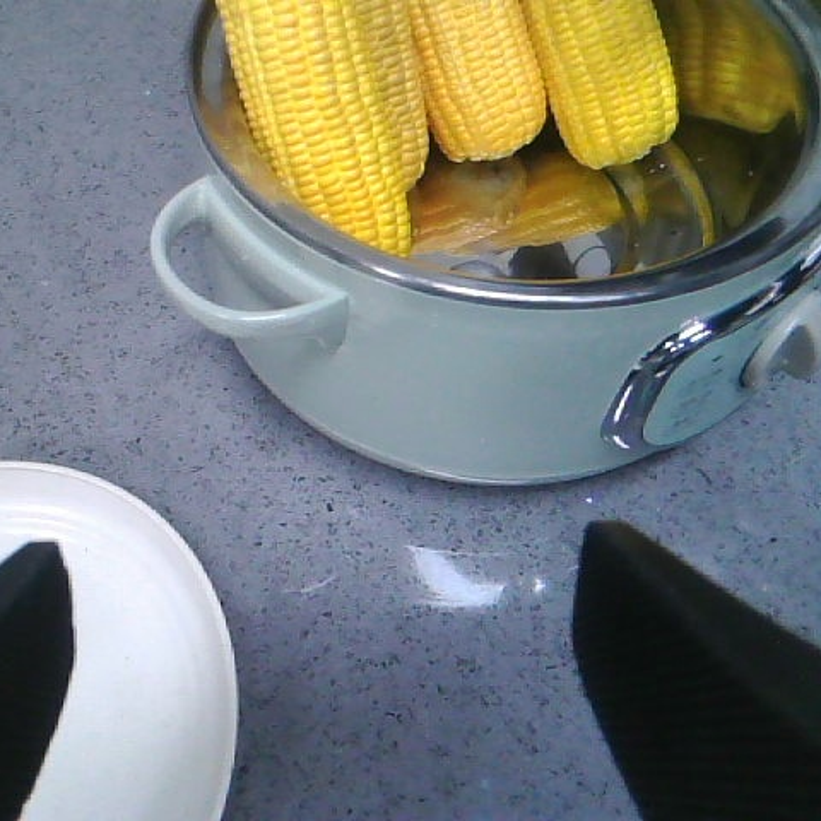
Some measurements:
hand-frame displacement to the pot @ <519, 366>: right 0.063 metres / down 0.024 metres / forward 0.144 metres
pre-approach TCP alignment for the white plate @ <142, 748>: left 0.061 metres / down 0.157 metres
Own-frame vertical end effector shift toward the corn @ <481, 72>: up
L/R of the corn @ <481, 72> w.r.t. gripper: right
